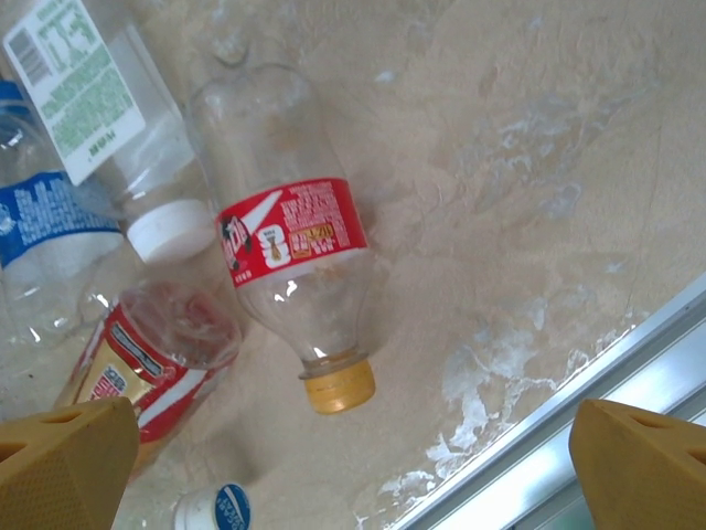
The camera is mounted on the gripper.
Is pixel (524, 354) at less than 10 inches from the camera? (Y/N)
Y
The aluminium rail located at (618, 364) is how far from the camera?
About 7.4 inches
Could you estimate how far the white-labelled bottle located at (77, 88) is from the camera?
About 8.5 inches
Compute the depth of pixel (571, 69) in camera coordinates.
About 7.5 inches
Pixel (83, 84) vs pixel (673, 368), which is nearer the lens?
Pixel (673, 368)
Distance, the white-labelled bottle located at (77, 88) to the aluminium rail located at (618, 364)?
About 11.3 inches
